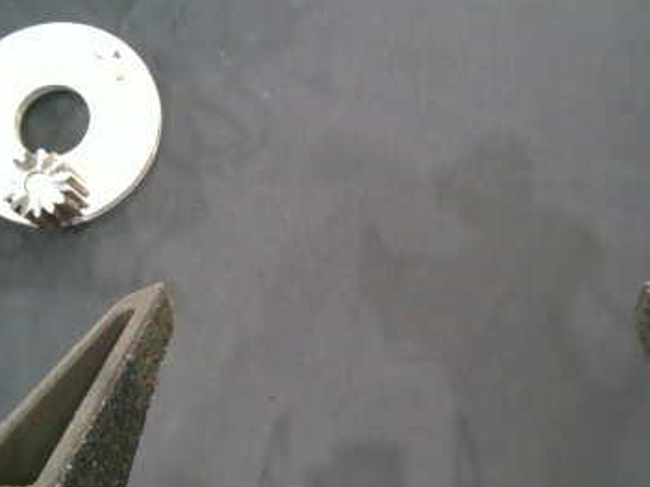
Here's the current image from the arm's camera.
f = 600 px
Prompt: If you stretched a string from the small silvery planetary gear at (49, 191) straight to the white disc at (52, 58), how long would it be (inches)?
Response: ~4.0 inches

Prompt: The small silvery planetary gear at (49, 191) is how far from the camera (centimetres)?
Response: ~35.5 centimetres

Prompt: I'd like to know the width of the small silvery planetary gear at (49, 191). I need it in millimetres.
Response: ~51 millimetres

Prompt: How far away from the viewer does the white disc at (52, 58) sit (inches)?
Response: ~15.3 inches

